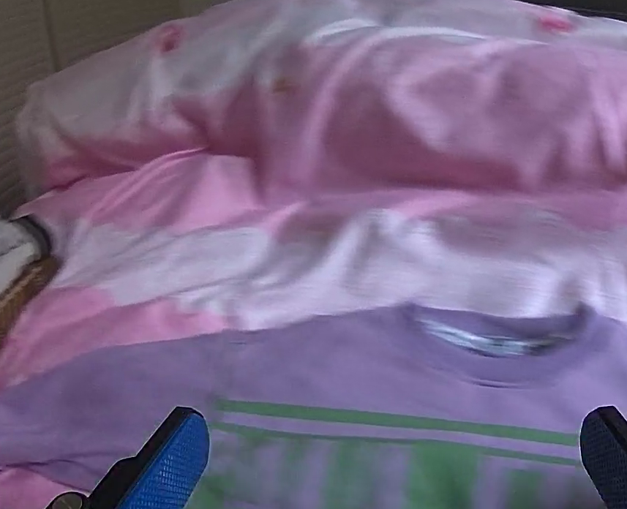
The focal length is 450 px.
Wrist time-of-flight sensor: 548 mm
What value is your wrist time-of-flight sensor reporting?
548 mm
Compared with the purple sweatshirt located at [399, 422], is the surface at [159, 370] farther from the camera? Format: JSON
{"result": true}
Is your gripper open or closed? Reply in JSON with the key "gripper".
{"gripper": "open"}
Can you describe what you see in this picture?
A long-sleeved top lies spread out on pink and white bedding, with my two gripper fingers in the foreground and part of a woven basket at the left edge.
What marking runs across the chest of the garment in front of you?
Green horizontal stripes
